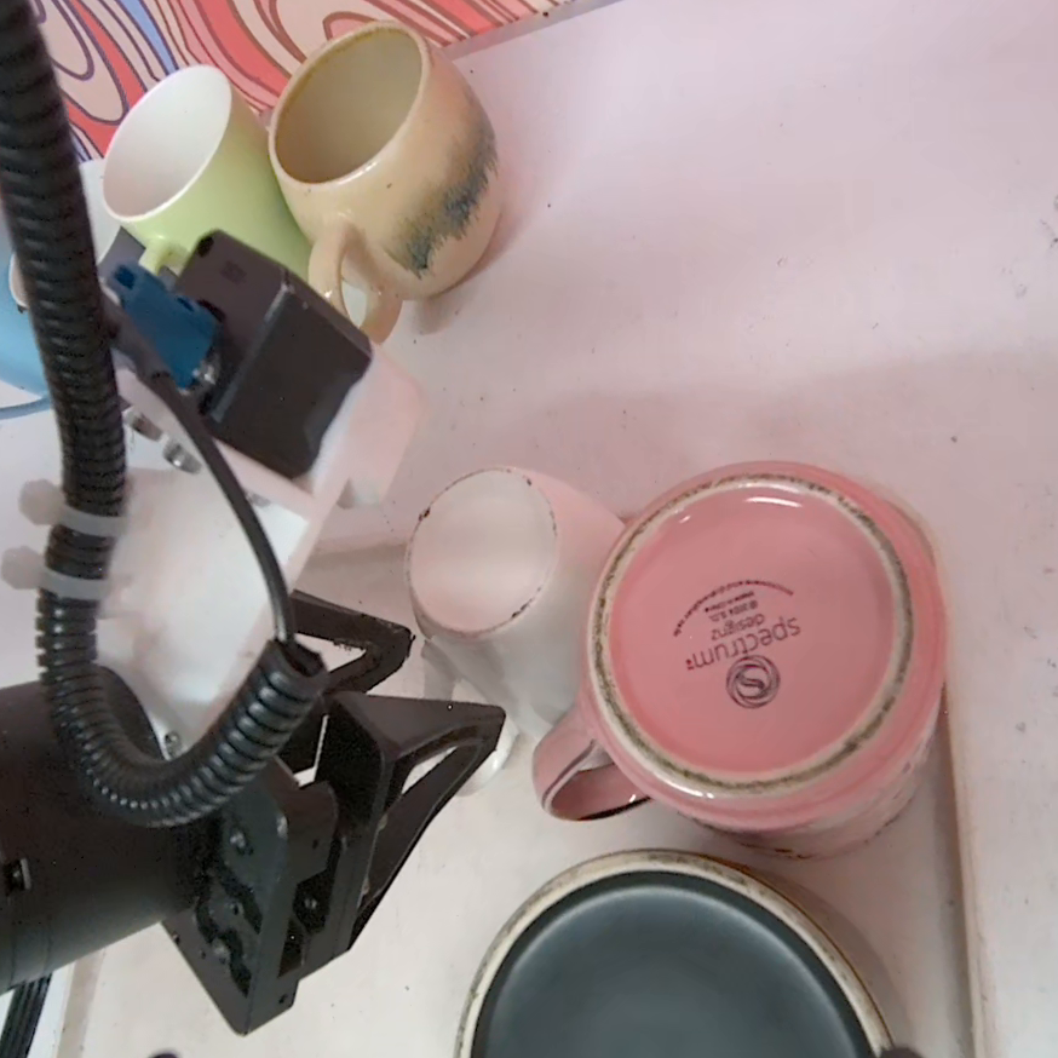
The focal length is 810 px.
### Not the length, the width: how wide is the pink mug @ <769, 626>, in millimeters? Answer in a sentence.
The breadth of the pink mug @ <769, 626> is about 81 millimeters.

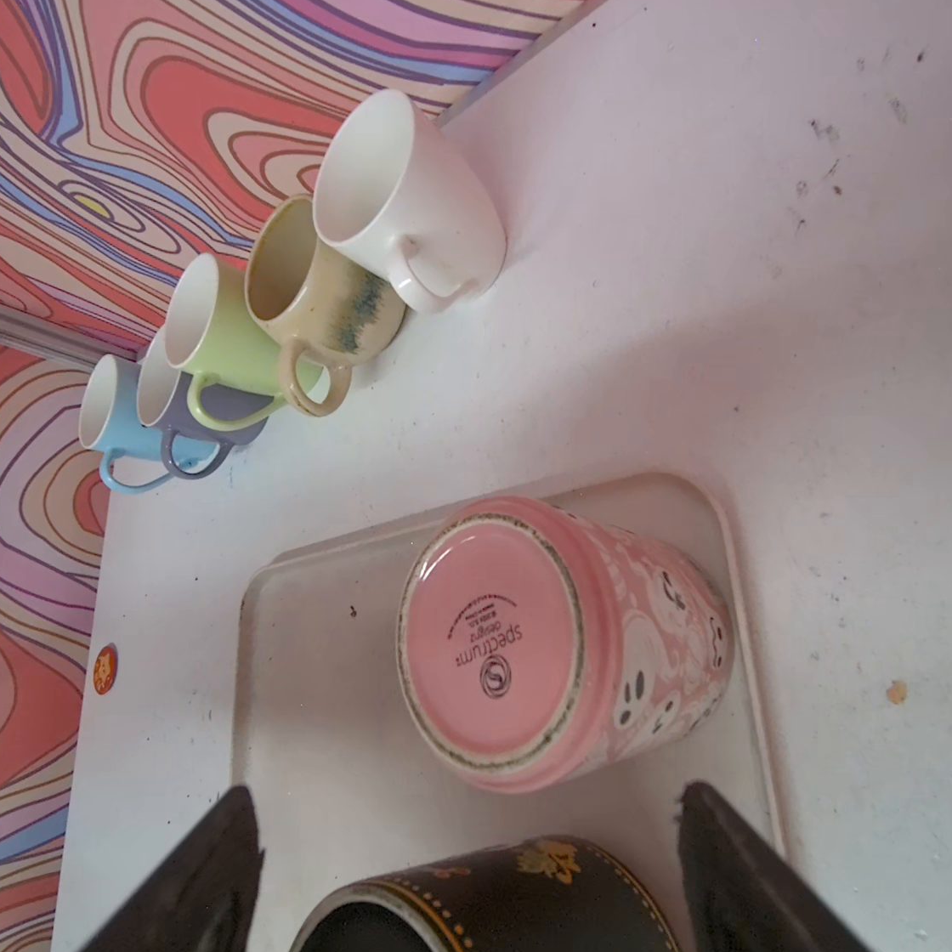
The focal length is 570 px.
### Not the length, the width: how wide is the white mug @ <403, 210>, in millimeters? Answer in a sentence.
The breadth of the white mug @ <403, 210> is about 77 millimeters.

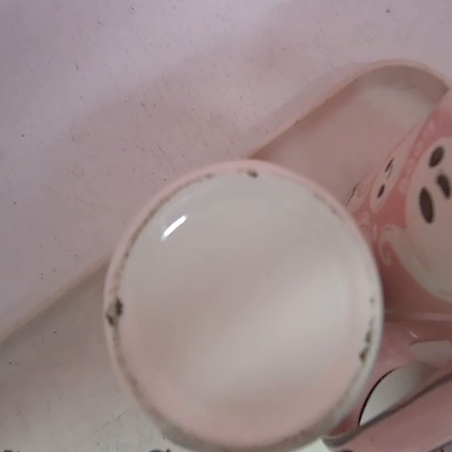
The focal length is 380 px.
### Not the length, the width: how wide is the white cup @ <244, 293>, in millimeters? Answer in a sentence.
The breadth of the white cup @ <244, 293> is about 52 millimeters.

